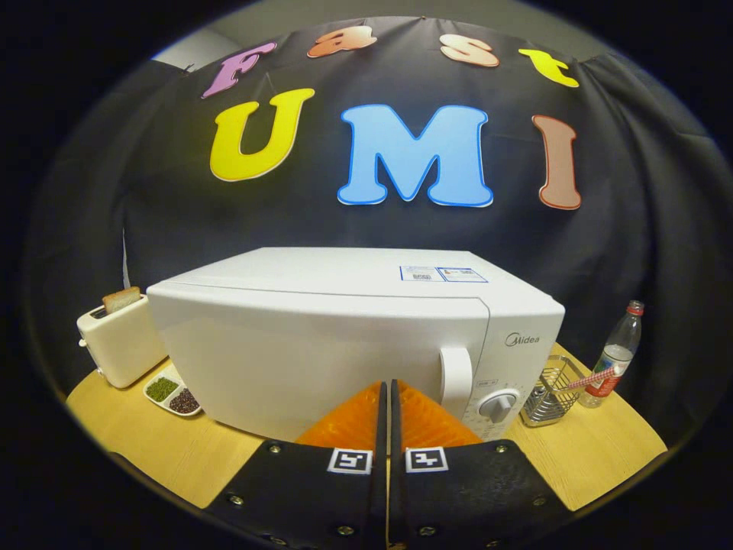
### From the camera, how far is the microwave at pixel (354,336), in mm? No need to be exact. Number only.
160

### From the camera, how far is the spot at pixel (178,259), in mm? No need to be exact. Number only.
600

### From the camera, how far is the spot at pixel (567,321), in mm? No need to be exact. Number only.
485

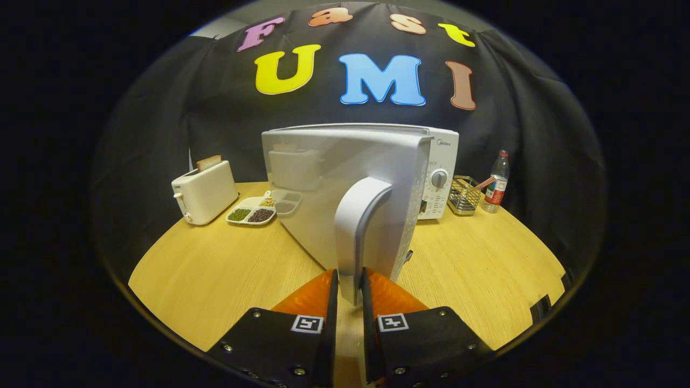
### From the camera, how far is the wooden table at pixel (216,269), in mm? No need to be exact. Number only.
260

### From the camera, how far is the curved handle at pixel (360,226), in mm? No need to be exact. Number only.
103

### From the camera, how far is the spot at pixel (357,263), in mm? No need to be exact. Number only.
117

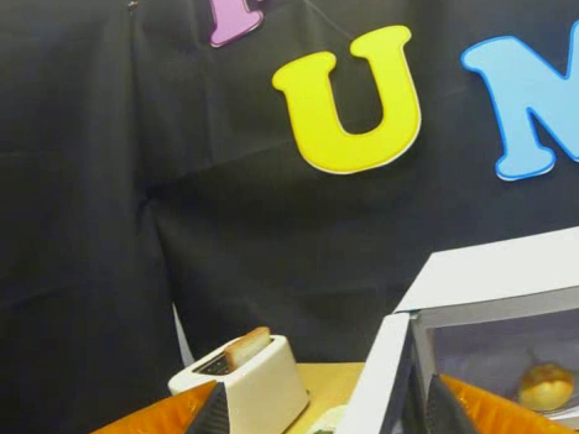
### From the camera, how far is the spot at pixel (71,402), in mm? No need to be exact. Number only.
698

### From the camera, how far is the white toaster at pixel (249,390), in mm? No need to be exact. Number only.
515

### From the camera, how far is the spot at pixel (222,357), in mm? No need to be exact. Number only.
547

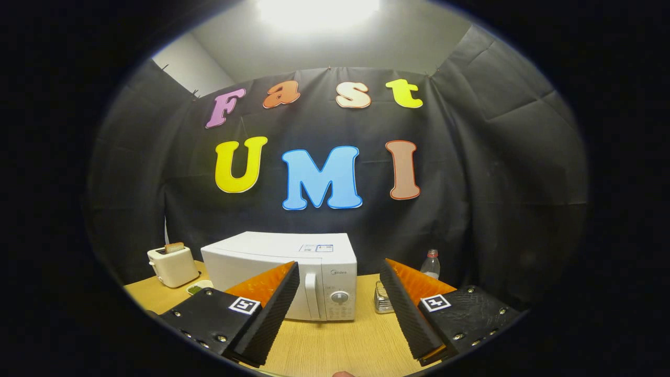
### From the camera, how far is the white microwave at pixel (269,253), in mm? No need to be exact. Number only.
354

### From the camera, how far is the spot at pixel (285,134), in mm? No need to be exact. Number only.
750

### From the camera, how far is the spot at pixel (424,128), in mm? No need to be exact. Number only.
710

